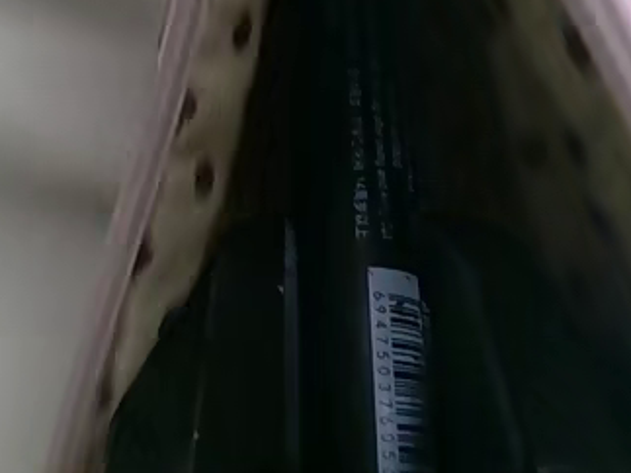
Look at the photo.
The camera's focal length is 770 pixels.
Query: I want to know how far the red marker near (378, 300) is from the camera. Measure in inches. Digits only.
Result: 3.0
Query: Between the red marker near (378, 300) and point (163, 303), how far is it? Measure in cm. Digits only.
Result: 2.2
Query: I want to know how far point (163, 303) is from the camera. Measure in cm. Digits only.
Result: 7.8
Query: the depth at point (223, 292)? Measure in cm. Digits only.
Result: 7.3
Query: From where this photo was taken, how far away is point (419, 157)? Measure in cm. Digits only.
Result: 9.2
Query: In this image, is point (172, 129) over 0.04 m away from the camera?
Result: Yes.
